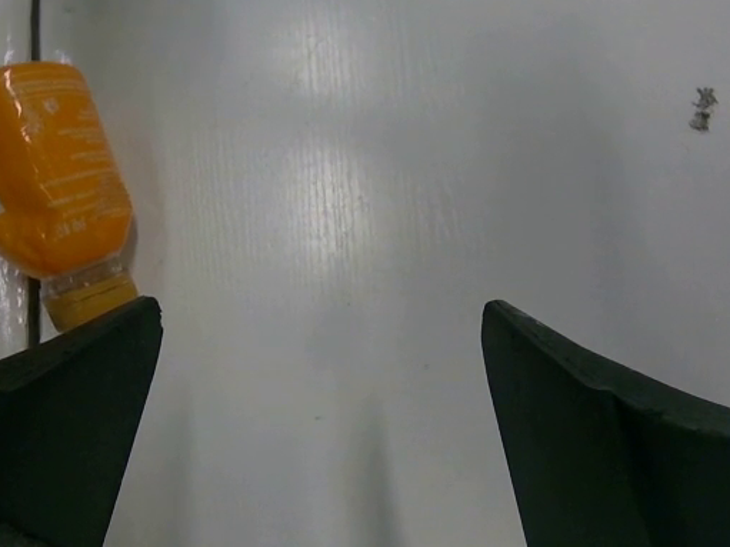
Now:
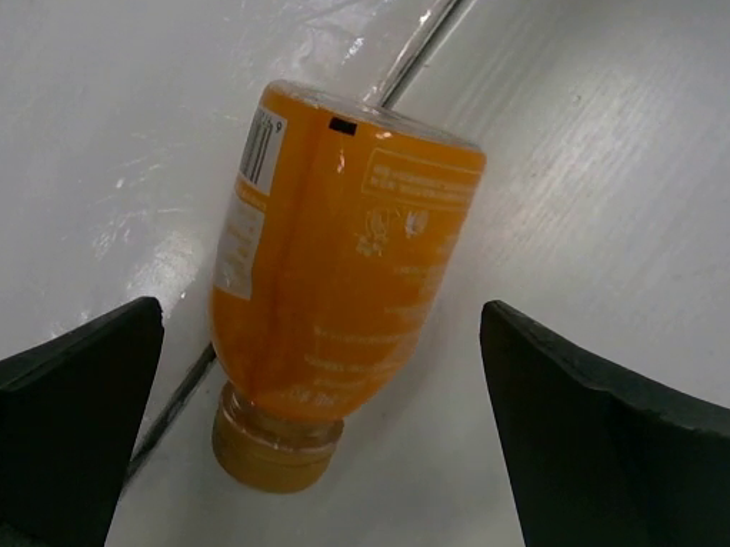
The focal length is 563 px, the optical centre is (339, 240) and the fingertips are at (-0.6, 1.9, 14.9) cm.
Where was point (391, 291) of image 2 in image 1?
[66, 145]
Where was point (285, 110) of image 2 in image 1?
out of view
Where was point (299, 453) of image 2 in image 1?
[102, 281]
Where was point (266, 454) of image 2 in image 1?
[83, 293]
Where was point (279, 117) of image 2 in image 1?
out of view
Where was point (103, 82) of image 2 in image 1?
out of view
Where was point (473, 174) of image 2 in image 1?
[68, 74]
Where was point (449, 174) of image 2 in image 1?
[49, 75]
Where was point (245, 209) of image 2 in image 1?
out of view
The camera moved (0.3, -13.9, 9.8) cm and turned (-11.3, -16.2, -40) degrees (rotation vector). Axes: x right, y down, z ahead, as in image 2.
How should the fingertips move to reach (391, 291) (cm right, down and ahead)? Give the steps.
Same point in image 1: (66, 145)
Lens distortion: small
With the camera's turn undone = (66, 145) rotated by (11.3, 16.2, 40) degrees = (378, -61)
Shift in y = -61 − 291 = -352 px
Pixels from centre = -61 − 240 = -301 px
Depth = (focal length × move down − pixels from centre × move ahead) / shift = (563 × (-13.9) − (-301) × 9.8) / (-352) = (-7825.7 − (-2949.8)) / (-352) = -4875.9 / (-352) = 13.9 cm
Right of the camera = (x − centre x) × depth / focal length = (391 − 339) × 13.9 / 563 = 1.3 cm
Down from the camera = (y − centre y) × depth / focal length = (291 − 240) × 13.9 / 563 = 1.3 cm
Offset = (right, down, depth) − fingertips = (1.3, 1.3, 13.9) − (-0.6, 1.9, 14.9) = (1.9, -0.6, -1.0) cm
Would the fingertips close on that exact spot? maybe
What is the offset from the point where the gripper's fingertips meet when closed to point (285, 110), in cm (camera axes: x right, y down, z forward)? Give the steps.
Same point in image 1: out of view, so can't triangulate
Depth ≈ 13.2 cm
Right of the camera = (x − centre x) × depth / focal length = (285 − 339) × 13.2 / 563 = -1.3 cm
Down from the camera = (y − centre y) × depth / focal length = (110 − 240) × 13.2 / 563 = -3.0 cm
Offset = (right, down, depth) − fingertips = (-1.3, -3.0, 13.2) − (-0.6, 1.9, 14.9) = (-0.7, -4.9, -1.7) cm
Would the fingertips close on that exact spot? no
